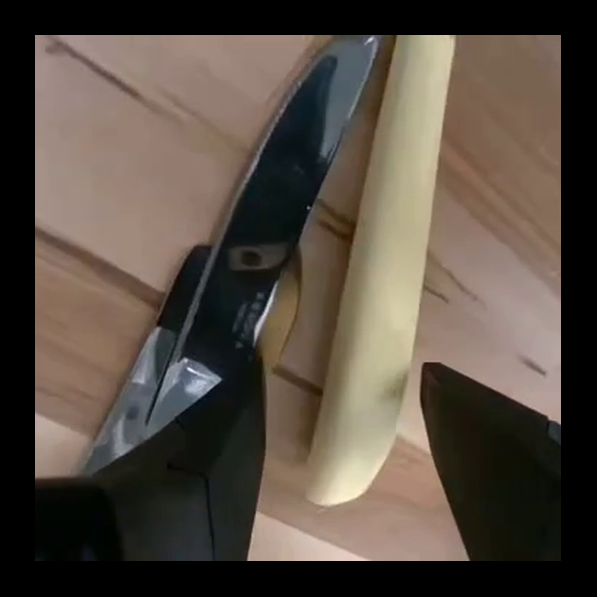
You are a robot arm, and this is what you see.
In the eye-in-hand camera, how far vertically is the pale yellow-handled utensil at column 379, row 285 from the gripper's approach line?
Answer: 0.9 inches up.
